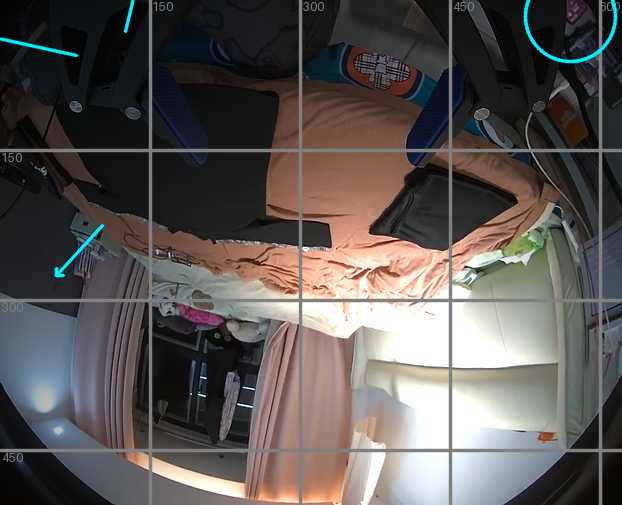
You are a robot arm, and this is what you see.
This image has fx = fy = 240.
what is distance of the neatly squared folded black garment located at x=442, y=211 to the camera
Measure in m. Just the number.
0.436
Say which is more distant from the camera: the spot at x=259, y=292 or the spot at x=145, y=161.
spot at x=259, y=292
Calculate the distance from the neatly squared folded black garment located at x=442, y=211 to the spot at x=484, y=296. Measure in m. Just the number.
0.470
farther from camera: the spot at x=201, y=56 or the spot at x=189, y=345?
spot at x=189, y=345
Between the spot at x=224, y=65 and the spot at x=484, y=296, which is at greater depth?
spot at x=484, y=296
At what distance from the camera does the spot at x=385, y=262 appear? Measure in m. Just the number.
0.810
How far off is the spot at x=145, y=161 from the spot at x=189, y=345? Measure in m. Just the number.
2.547
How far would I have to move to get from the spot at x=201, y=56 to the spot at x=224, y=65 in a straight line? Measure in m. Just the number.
0.070
